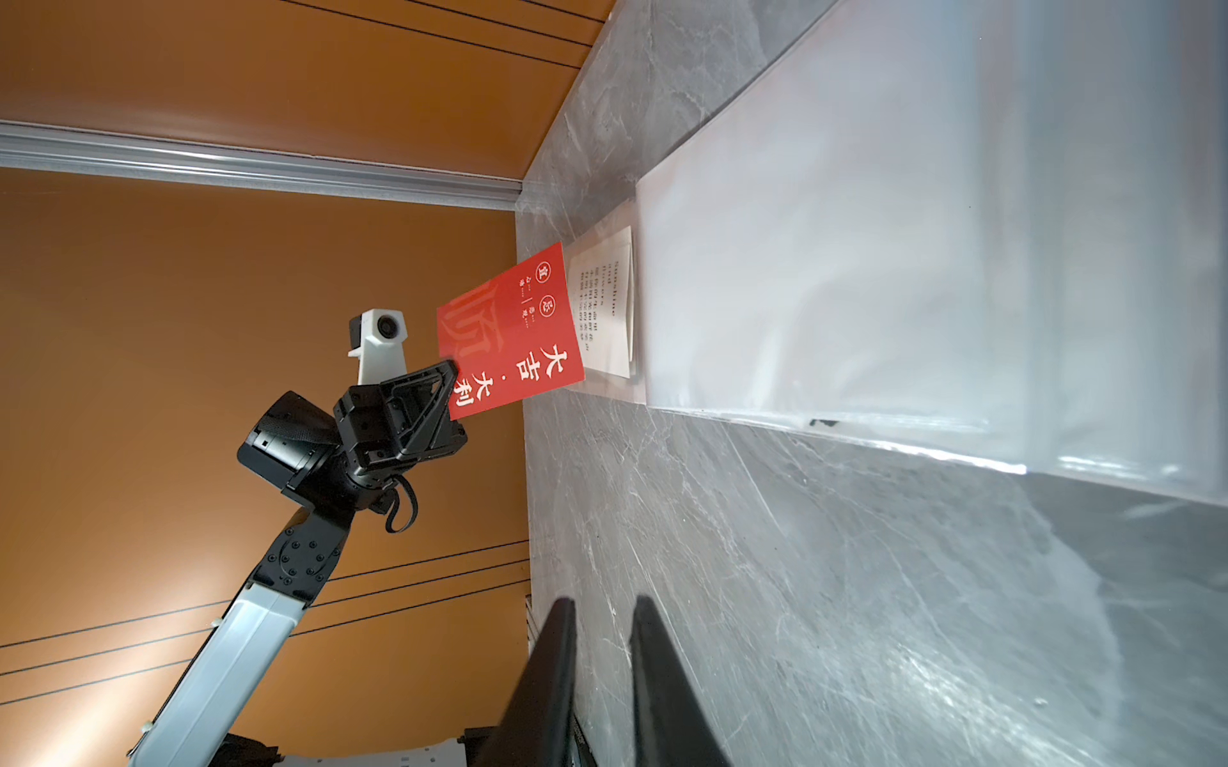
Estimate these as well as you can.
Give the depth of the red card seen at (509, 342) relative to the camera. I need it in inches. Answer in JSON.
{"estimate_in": 13.0}
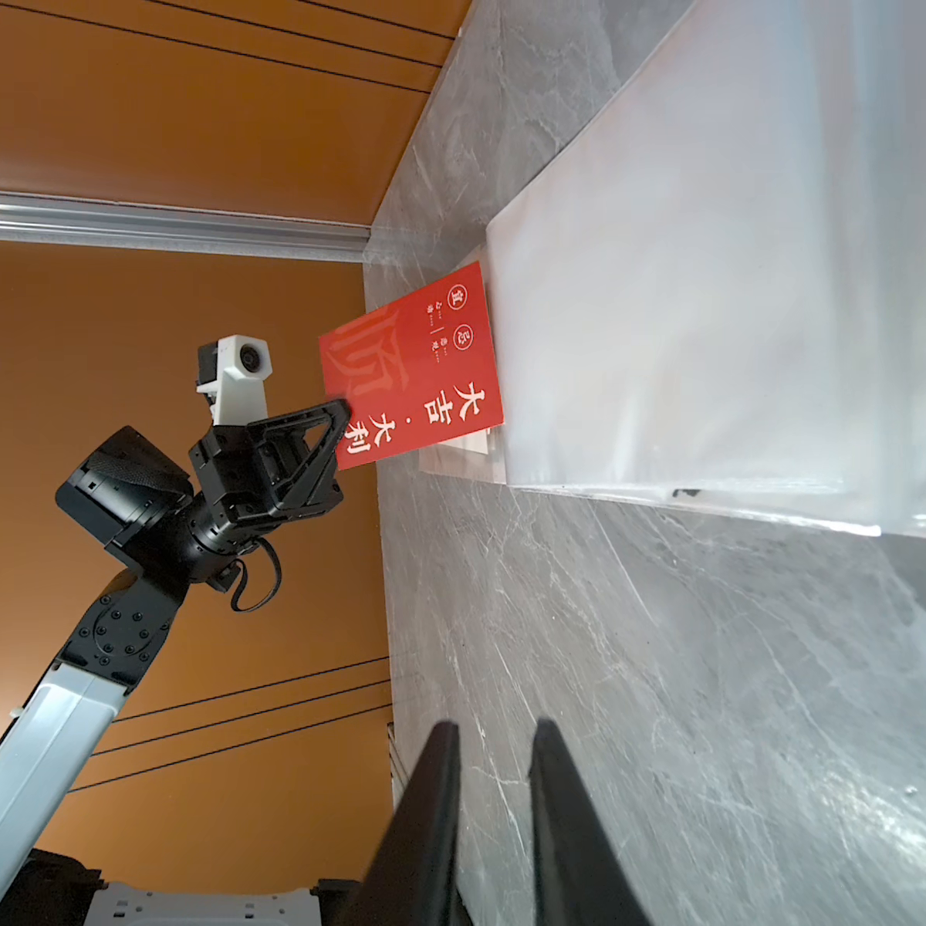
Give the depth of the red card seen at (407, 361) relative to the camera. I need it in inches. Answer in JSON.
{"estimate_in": 13.3}
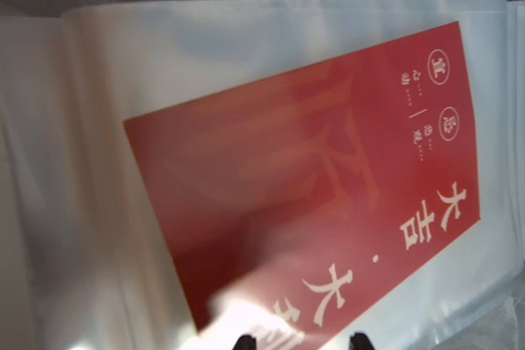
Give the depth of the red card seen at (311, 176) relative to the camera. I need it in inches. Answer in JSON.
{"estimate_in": 4.8}
